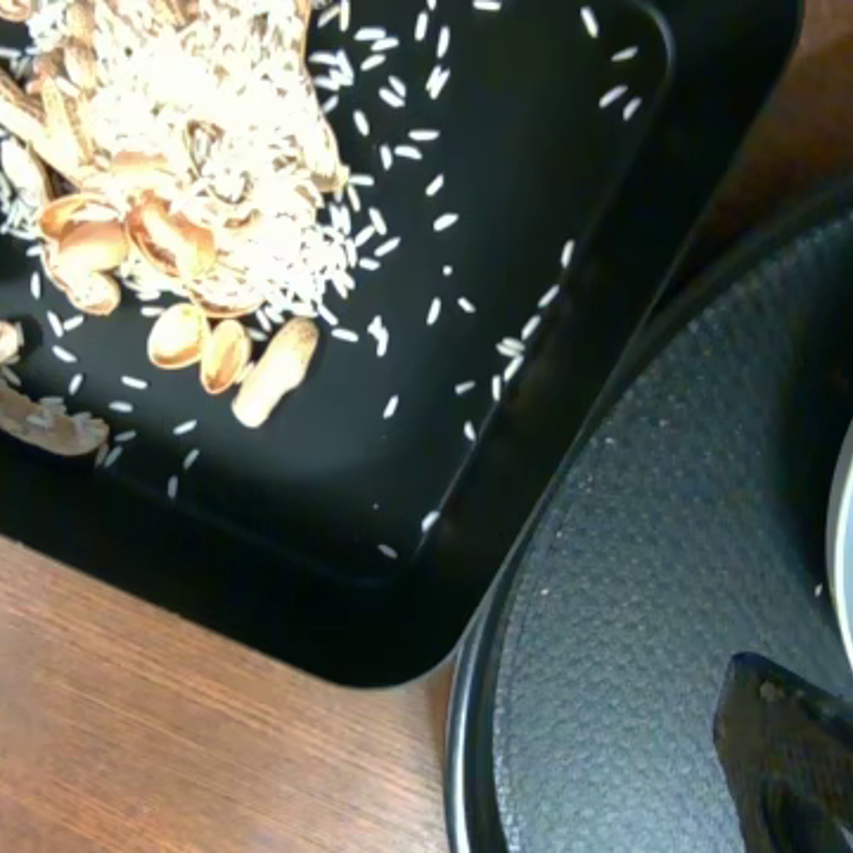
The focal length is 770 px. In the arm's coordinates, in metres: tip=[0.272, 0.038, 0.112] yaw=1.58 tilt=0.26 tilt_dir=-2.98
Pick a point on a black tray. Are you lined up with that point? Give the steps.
Black tray: at (313, 489)
Spot straight below the gripper: (364, 464)
Gap right in the picture ≈ -0.014 m
Gap up in the picture ≈ -0.008 m
Picture right, in the arm's axes = (cos(yaw), sin(yaw)) = (cos(1.58), sin(1.58)) = (-0.009, 1.000)
Picture up, in the arm's axes = (-sin(yaw), cos(yaw)) = (-1.000, -0.009)
Move = gap right * picture right + gap up * picture up = -0.014 * (-0.009, 1.000) + (-0.008) * (-1.000, -0.009) = (0.008, -0.014) m
Target = tip + move = (0.272, 0.038) + (0.008, -0.014) = (0.280, 0.024) m
Length of the move = sqrt(0.008^2 + (-0.014)^2) = 0.016 m
Lined up (within 0.02 m)? 0.016 < 0.02, so yes
